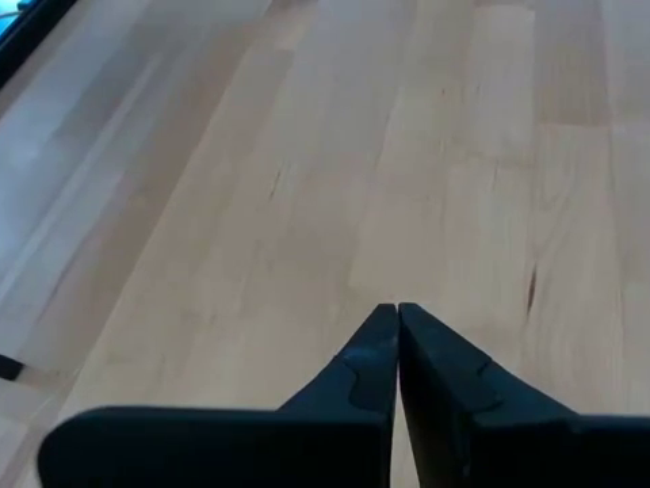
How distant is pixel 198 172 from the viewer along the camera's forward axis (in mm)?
317

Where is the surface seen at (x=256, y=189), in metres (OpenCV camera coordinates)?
(-0.046, -0.037, 0.298)

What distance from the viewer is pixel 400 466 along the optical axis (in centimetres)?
19.8

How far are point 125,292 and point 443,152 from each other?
220 millimetres

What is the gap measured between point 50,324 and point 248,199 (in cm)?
14.3

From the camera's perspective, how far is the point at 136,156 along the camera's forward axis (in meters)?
0.34

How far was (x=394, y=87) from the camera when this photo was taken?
1.065ft

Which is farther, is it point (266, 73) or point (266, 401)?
point (266, 73)

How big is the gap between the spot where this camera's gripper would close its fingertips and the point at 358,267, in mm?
145

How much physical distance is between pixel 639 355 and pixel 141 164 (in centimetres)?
33.5

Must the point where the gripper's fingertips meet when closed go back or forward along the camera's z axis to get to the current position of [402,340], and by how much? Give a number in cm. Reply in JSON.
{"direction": "back", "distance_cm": 2.2}

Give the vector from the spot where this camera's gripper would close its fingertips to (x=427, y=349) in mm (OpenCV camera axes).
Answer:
(4, -1, -31)

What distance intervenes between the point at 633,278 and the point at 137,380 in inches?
10.65

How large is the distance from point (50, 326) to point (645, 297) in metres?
0.34

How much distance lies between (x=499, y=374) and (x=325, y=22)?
381mm

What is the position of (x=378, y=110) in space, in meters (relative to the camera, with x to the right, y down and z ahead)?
(0.039, -0.096, 0.315)

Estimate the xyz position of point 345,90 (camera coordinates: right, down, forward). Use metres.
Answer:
(0.016, -0.116, 0.333)

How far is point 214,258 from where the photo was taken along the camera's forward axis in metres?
0.28

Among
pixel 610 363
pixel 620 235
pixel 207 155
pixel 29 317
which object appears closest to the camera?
pixel 610 363

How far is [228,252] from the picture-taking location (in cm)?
27.6

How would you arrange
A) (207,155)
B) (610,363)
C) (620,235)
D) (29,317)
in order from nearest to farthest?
(610,363) < (620,235) < (29,317) < (207,155)

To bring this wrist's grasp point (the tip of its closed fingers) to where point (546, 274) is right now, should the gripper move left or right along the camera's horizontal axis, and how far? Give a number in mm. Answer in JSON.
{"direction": "right", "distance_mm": 104}

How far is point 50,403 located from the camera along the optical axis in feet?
0.81

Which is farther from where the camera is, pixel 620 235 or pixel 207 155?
pixel 207 155

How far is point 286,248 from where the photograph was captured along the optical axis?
269 mm

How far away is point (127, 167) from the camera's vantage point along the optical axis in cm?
33.3

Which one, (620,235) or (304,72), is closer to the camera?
(620,235)
